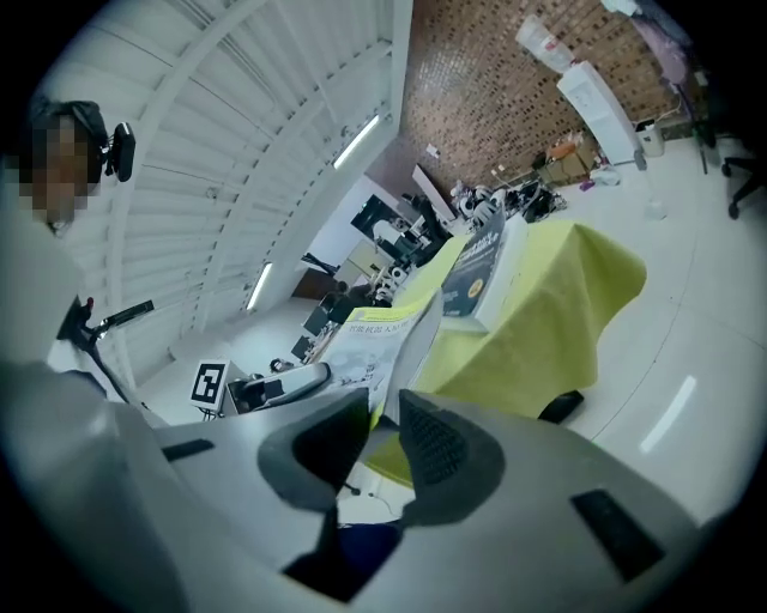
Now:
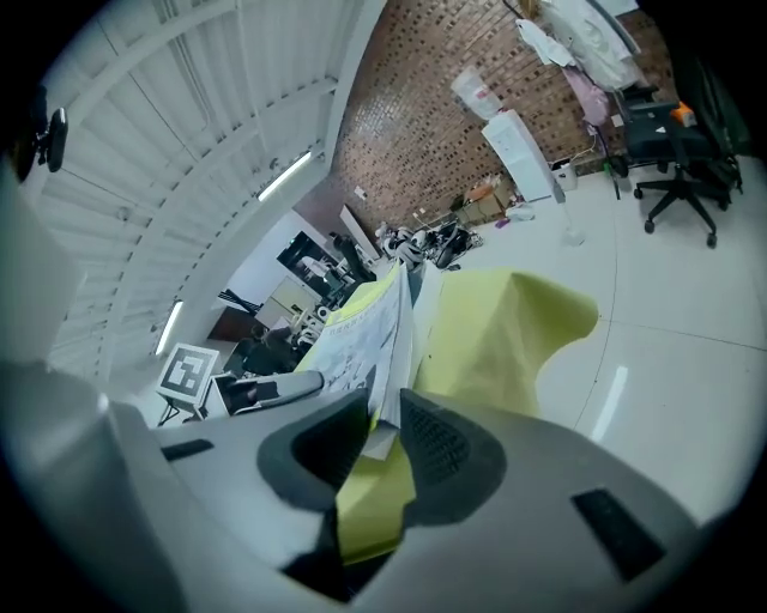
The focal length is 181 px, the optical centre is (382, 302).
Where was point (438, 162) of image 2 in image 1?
[514, 116]
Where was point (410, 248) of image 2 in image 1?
[489, 208]
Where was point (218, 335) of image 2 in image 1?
[301, 294]
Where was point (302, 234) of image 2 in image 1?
[374, 197]
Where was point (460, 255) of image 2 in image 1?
[543, 217]
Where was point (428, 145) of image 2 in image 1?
[502, 99]
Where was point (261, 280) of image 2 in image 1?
[339, 244]
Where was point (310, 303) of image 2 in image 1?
[386, 264]
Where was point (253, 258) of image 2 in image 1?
[330, 223]
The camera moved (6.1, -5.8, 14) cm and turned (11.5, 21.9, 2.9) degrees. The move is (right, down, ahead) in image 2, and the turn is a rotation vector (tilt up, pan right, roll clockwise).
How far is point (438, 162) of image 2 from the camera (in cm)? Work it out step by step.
Match in image 1: (514, 116)
Lens distortion: too large to triangulate
Estimated depth ~ 202.6 cm
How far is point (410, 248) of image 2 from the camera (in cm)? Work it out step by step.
Match in image 1: (489, 208)
Lens distortion: too large to triangulate
Estimated depth ~ 236.2 cm
